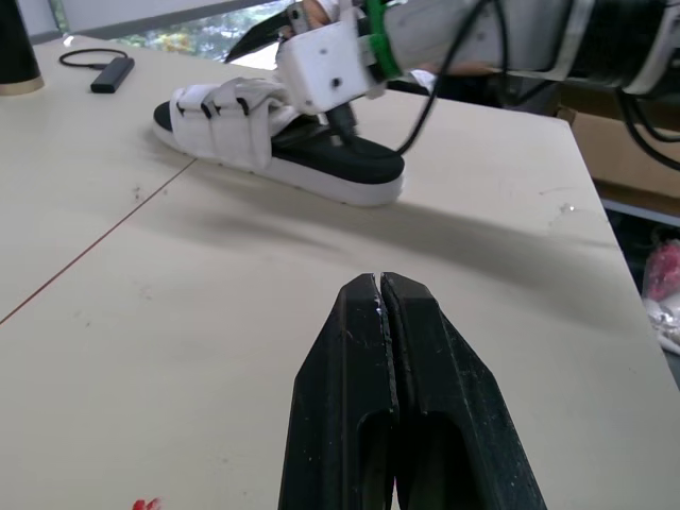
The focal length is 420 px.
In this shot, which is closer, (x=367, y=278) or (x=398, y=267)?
(x=367, y=278)

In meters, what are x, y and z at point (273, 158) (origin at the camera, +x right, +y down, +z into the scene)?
(-0.059, -0.084, 0.363)

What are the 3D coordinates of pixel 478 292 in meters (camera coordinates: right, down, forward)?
(0.096, 0.026, 0.292)

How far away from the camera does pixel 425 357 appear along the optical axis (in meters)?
0.066

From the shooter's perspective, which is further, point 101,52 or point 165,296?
point 101,52

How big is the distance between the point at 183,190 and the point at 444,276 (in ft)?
0.745

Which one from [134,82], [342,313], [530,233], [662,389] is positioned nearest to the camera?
[342,313]

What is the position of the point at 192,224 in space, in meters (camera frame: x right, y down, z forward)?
(-0.114, -0.023, 0.321)

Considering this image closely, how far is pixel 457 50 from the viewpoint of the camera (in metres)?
0.270

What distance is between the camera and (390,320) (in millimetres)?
76

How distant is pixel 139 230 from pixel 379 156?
20.9cm

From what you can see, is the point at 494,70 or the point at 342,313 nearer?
the point at 342,313

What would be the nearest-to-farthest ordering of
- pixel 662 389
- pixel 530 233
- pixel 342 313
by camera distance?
pixel 342 313 < pixel 662 389 < pixel 530 233

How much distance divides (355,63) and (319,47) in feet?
0.091

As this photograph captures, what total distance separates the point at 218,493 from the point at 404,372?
15.2 cm

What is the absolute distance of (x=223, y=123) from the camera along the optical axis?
1.175ft

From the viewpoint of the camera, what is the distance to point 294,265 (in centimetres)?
29.7

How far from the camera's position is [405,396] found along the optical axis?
62 mm

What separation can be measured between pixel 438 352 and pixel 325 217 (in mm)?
284

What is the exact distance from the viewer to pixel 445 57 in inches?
10.91

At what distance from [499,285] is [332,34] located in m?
0.206

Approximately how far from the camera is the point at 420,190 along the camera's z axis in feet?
1.290

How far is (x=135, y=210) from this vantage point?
331 mm
